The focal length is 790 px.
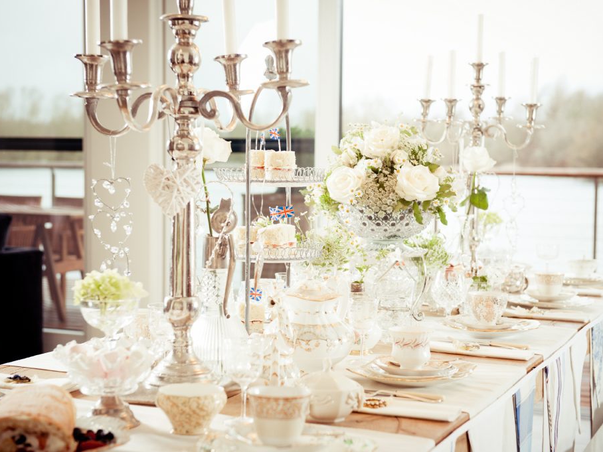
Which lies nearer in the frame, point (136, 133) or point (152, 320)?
point (152, 320)

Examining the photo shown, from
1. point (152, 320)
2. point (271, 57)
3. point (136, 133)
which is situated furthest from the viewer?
point (136, 133)

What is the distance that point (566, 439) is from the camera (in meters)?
2.23

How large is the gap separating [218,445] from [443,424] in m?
0.41

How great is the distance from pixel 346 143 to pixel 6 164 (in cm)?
397

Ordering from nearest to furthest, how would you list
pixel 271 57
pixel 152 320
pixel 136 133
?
pixel 152 320 → pixel 271 57 → pixel 136 133

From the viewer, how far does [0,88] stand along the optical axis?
5.59 m

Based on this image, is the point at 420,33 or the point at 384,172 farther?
the point at 420,33

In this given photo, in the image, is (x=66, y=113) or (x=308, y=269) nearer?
(x=308, y=269)

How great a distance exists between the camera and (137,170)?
4.70m

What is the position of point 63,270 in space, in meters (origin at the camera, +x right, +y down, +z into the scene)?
(-1.64, 0.31, 5.42)

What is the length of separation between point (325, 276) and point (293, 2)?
3036 mm

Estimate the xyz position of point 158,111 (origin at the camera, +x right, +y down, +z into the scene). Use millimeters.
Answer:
(-271, -218, 1492)

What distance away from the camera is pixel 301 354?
1609 mm

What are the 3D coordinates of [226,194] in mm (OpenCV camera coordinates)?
(-445, -190, 4690)

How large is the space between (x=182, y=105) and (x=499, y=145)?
499 cm

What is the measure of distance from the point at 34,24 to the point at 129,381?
4.66 m

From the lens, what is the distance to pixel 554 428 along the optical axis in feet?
6.80

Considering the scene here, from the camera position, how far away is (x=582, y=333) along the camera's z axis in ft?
7.50

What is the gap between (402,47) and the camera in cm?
522

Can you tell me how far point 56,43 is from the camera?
17.6 ft

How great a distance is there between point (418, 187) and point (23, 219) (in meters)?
4.07

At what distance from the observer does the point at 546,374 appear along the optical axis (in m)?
1.94
